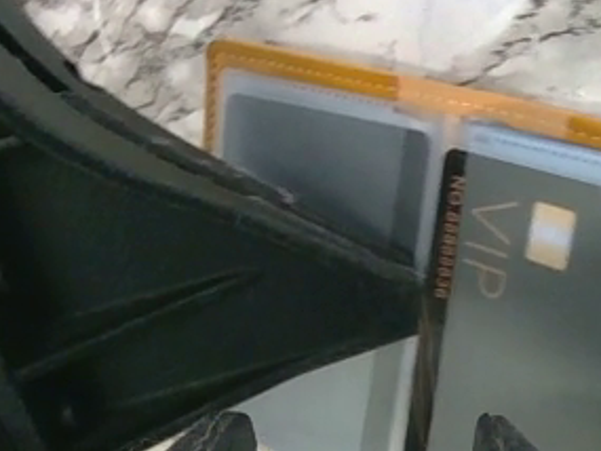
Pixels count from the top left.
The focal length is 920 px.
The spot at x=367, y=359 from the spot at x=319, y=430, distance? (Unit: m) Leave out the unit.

0.028

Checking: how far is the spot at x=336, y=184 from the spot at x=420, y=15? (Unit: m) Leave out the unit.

0.040

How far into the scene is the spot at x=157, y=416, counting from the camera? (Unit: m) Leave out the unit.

0.178

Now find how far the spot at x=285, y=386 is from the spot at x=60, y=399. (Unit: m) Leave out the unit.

0.067

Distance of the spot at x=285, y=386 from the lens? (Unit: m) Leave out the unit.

0.227

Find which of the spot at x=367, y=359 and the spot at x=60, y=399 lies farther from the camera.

spot at x=367, y=359

